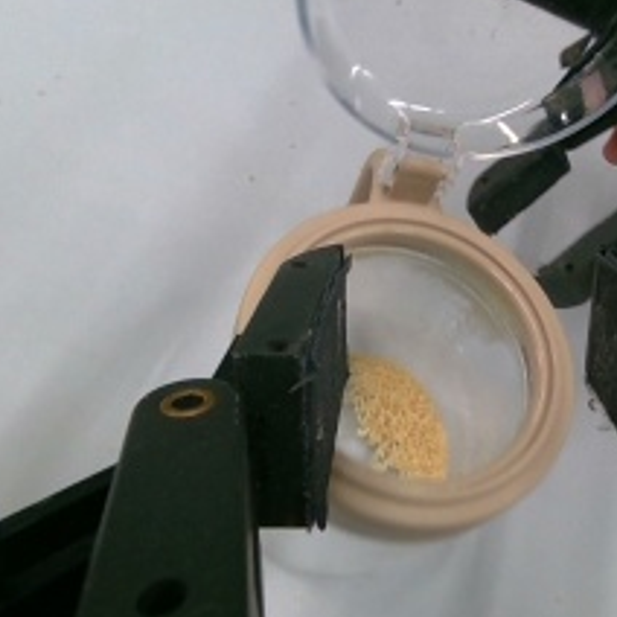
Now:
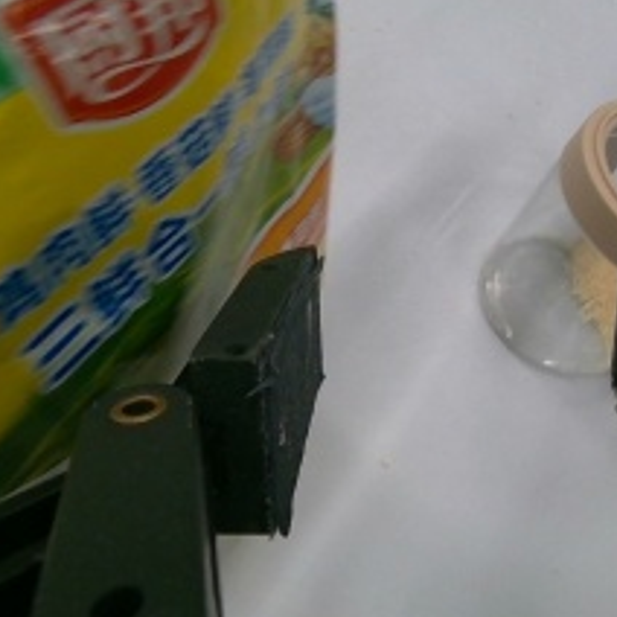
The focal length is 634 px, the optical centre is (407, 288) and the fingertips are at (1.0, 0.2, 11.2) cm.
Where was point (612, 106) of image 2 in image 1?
[318, 224]
